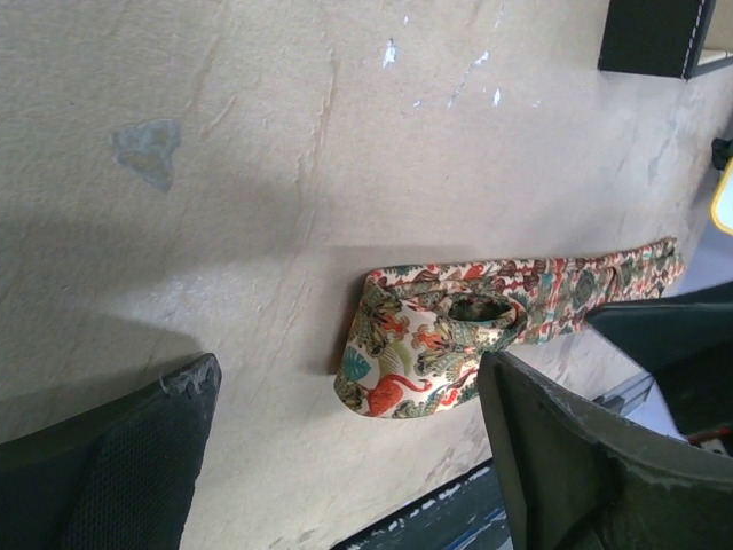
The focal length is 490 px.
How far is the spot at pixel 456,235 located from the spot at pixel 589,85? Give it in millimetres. As the crow flies, the spot at pixel 456,235 to the spot at pixel 589,85 is 129 millimetres.
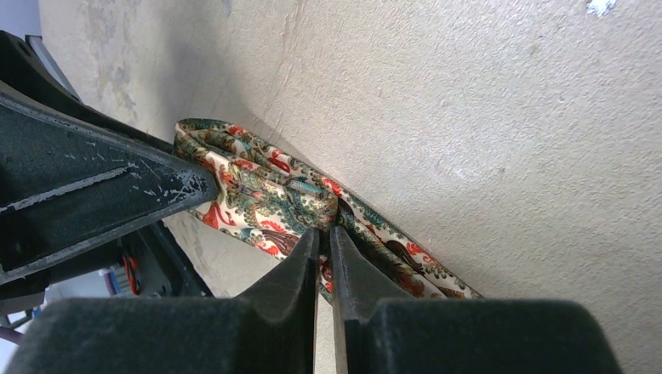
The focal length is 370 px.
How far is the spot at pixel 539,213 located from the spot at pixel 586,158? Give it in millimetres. As the crow flies, the spot at pixel 539,213 to the spot at pixel 586,158 is 18 millimetres.
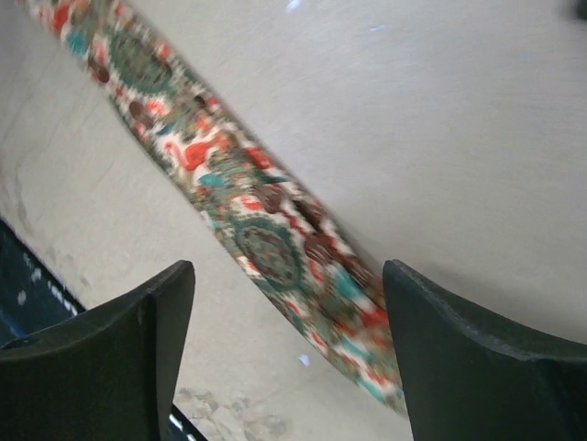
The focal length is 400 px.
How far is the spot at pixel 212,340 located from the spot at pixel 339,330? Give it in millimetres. As the crow flies, the spot at pixel 212,340 to the spot at pixel 339,330 is 82 millimetres.
